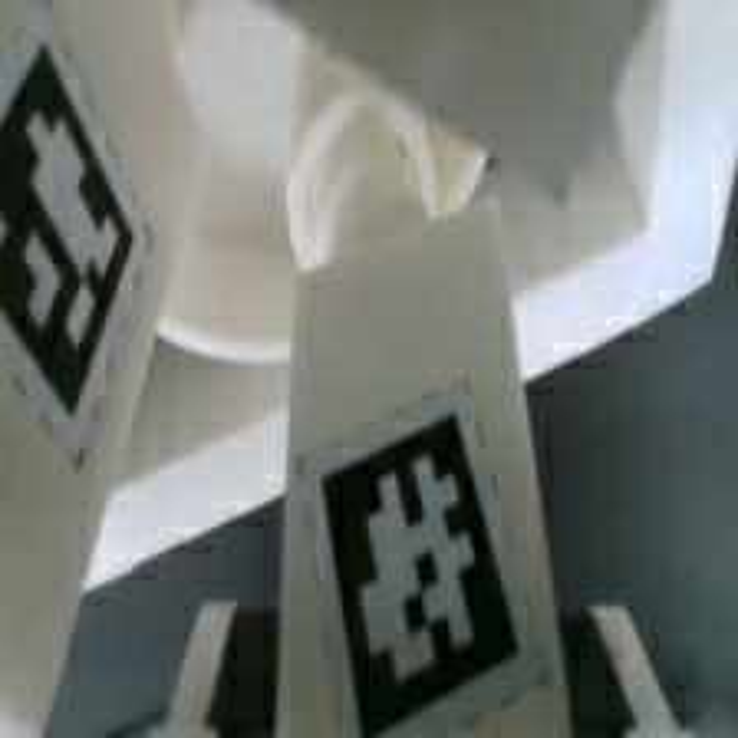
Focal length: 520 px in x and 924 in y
> Distance of the surface at (x=215, y=156) from camera < 0.19 metres? Return JSON.
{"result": true}
> Which sits further from the lens, the surface at (x=538, y=271) or the surface at (x=60, y=37)? Return JSON.
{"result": "surface at (x=538, y=271)"}
> Compute the norm of the vector from the surface at (x=60, y=37) to the surface at (x=281, y=163). (in meters) Return JSON.
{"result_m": 0.062}
> I want to know how far the surface at (x=281, y=163) is from the camera. (in meters) Return JSON.
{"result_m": 0.130}
> Depth to the surface at (x=700, y=650), please. (in meters) Return JSON.
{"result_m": 0.325}
> The surface at (x=84, y=518): more than 0.2 metres from the lens or not? Return JSON.
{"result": false}
